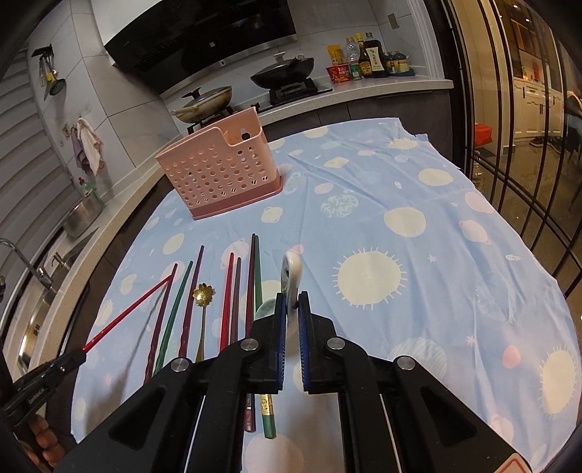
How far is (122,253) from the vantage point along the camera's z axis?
0.545 metres

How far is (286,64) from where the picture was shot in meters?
0.731

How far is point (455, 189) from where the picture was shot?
0.243 metres

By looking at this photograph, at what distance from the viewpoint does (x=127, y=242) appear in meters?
0.575

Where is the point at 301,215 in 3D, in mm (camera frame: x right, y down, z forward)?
(12, -39, 303)

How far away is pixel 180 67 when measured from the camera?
0.857 m

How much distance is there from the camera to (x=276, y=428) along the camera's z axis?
0.419 feet

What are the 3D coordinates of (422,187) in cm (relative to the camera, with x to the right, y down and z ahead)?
(17.9, -7.9, 26.7)

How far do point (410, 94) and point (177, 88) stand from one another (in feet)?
4.155

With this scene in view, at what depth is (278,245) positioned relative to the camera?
27.4cm

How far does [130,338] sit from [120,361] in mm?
39

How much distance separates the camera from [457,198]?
231 mm

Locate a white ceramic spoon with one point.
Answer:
(292, 277)

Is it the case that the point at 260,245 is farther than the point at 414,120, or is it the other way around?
the point at 414,120

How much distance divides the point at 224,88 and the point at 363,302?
1.123 m

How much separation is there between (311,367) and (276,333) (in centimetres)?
2.2

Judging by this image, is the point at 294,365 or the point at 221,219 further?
the point at 221,219

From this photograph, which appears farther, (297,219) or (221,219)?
(221,219)
